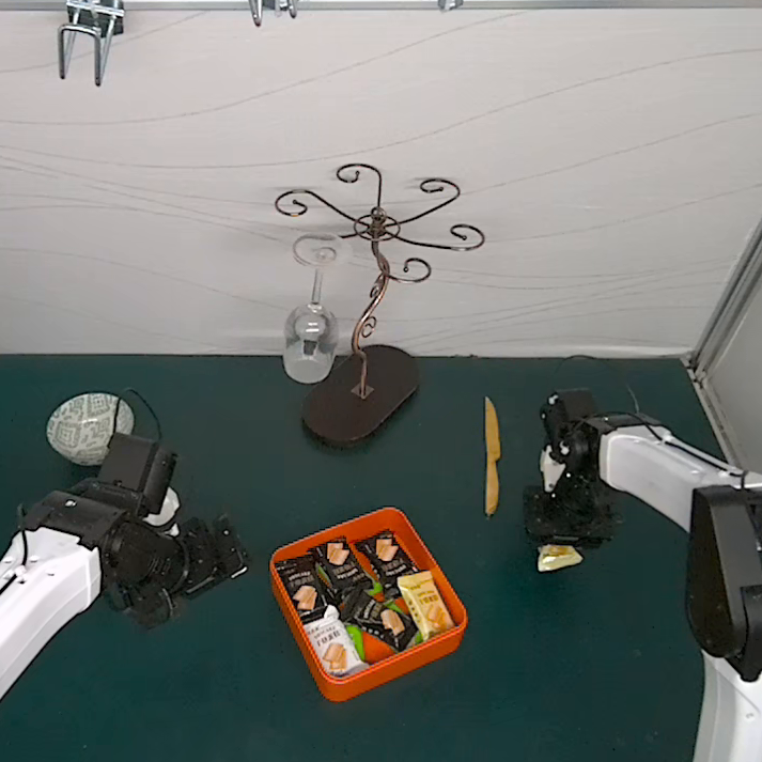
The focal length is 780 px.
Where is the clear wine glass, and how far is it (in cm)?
(312, 337), 97.2 cm
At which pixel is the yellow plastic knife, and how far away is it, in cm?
(493, 433), 114.4 cm
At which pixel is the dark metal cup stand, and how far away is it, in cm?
(369, 383), 116.6 cm
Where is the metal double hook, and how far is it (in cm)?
(93, 6), 79.9 cm
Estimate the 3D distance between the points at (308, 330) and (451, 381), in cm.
36.5
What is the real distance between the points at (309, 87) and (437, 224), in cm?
22.6
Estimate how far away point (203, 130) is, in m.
0.980
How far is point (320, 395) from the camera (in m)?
1.175
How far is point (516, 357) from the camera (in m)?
1.260
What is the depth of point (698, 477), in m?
0.632
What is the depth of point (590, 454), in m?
0.782
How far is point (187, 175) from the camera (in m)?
1.005
